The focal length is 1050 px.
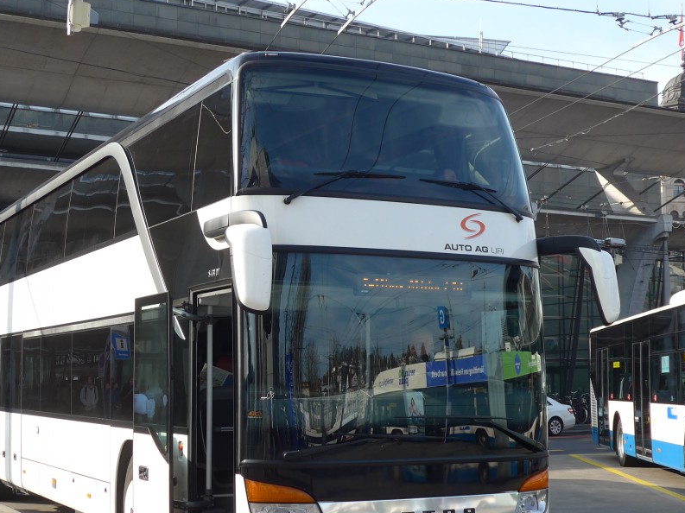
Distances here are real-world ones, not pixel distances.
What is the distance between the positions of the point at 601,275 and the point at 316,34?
2415cm

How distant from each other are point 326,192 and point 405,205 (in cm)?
63

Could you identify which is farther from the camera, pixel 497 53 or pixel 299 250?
pixel 497 53

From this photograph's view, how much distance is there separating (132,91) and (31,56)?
3273 mm

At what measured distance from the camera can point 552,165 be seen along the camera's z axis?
41618 mm

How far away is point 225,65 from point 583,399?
3657 cm

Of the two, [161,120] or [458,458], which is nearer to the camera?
[458,458]

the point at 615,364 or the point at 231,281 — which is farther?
the point at 615,364

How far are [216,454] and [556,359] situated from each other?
40430 millimetres

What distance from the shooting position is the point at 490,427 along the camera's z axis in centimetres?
779

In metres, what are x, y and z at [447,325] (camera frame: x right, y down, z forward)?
(0.77, 0.51, 7.74)

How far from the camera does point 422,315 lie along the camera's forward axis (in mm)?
7683

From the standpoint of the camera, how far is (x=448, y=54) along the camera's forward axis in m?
35.1

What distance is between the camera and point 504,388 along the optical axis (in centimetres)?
785

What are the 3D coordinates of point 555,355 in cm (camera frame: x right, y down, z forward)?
(949, 441, 4704)

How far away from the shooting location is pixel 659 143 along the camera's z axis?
40.9 meters

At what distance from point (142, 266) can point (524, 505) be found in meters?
3.90

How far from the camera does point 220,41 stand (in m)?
30.1

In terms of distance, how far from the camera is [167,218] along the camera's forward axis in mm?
8899

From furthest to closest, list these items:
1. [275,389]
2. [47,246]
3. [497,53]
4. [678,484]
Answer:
[497,53]
[678,484]
[47,246]
[275,389]

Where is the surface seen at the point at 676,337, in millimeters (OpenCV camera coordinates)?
(5348, 1298, 17013)

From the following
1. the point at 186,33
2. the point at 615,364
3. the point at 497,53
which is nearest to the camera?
the point at 615,364

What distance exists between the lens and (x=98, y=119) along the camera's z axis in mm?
34732
